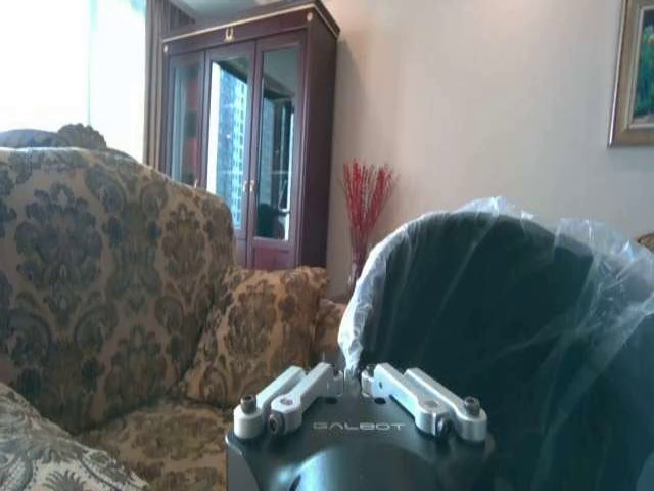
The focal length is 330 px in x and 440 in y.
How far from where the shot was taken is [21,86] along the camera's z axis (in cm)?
230.7

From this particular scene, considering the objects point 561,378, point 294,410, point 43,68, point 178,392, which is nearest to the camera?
point 294,410

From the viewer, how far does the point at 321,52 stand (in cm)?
246.0

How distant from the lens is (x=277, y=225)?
8.142ft

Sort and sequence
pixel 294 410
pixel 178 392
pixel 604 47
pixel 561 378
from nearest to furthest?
pixel 294 410 → pixel 561 378 → pixel 178 392 → pixel 604 47

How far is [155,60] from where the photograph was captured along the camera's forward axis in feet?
9.909

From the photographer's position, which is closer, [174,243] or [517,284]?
[517,284]

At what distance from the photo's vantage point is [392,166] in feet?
8.223

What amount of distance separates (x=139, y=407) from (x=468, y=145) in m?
2.180

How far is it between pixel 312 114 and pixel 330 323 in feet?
5.237

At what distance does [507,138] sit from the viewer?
217.0 centimetres

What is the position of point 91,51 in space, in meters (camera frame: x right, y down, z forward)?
(-1.898, -1.157, 2.638)

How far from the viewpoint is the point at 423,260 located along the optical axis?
0.242 metres

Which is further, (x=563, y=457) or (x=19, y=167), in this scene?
(x=19, y=167)

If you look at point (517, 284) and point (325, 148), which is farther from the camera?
point (325, 148)

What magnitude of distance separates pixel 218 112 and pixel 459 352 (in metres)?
2.866

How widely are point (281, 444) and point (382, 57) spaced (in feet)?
8.865

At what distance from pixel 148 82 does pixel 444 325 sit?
11.224 ft

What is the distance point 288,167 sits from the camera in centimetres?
244.1

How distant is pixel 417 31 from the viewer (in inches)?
95.25

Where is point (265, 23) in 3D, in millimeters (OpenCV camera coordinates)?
(-478, -1236, 2454)

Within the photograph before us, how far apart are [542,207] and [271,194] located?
5.899ft

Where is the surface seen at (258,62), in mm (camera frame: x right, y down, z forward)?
(-543, -1038, 2513)
